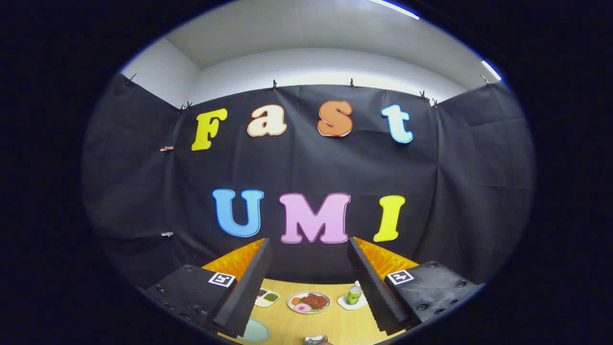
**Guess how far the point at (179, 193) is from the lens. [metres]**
0.824 metres from the camera.

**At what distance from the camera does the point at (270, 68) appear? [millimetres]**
Somewhere near 885 millimetres.

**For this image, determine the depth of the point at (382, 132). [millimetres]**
737 millimetres from the camera.

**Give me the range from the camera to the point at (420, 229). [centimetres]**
Roughly 68.6 centimetres.

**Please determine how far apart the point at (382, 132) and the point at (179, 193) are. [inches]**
It's about 54.0 inches.

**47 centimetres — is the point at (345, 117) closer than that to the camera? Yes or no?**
No

